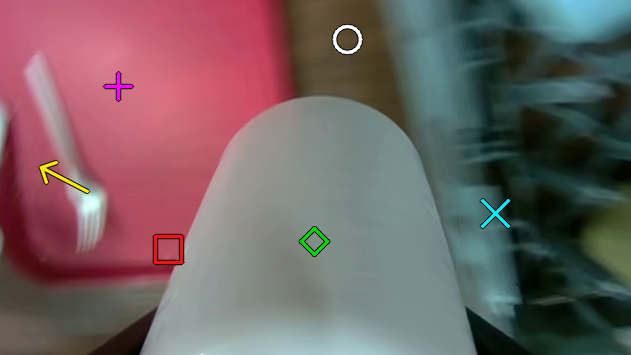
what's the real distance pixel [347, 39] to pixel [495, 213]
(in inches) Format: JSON {"result_in": 7}
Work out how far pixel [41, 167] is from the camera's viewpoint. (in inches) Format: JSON {"result_in": 13}
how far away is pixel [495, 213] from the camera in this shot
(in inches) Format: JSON {"result_in": 11}
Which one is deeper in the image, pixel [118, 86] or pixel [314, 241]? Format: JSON {"result": "pixel [118, 86]"}
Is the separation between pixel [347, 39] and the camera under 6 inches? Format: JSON {"result": false}
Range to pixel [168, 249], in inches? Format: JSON {"result_in": 13}
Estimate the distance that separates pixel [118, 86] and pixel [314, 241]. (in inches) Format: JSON {"result_in": 12}
